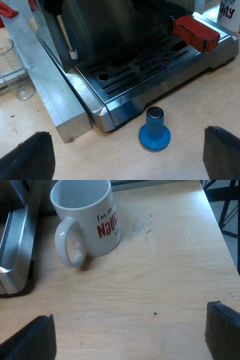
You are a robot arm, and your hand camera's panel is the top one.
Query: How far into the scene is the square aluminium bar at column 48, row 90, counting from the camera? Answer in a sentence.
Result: The distance between the camera and the square aluminium bar at column 48, row 90 comes out to 15.6 in.
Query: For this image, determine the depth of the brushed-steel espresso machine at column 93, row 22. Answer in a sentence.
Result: As far as I can tell, the brushed-steel espresso machine at column 93, row 22 is 15.3 in from the camera.
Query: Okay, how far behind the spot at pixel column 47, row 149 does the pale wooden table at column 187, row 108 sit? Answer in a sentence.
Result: Subtracting the depth of the spot at pixel column 47, row 149 from that of the pale wooden table at column 187, row 108 gives 11.5 in.
